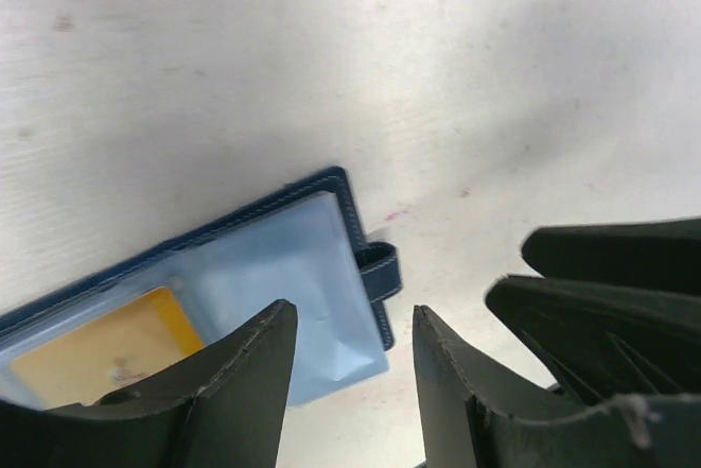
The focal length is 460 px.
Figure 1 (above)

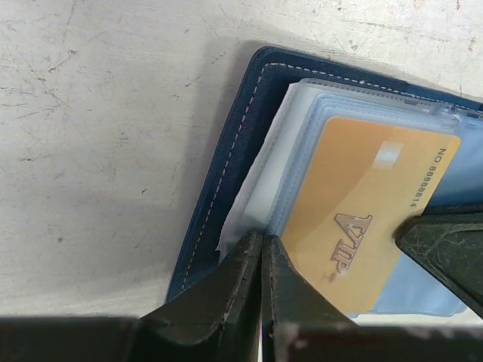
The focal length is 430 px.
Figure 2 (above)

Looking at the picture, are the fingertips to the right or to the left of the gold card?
Left.
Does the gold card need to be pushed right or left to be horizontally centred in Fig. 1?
Right.
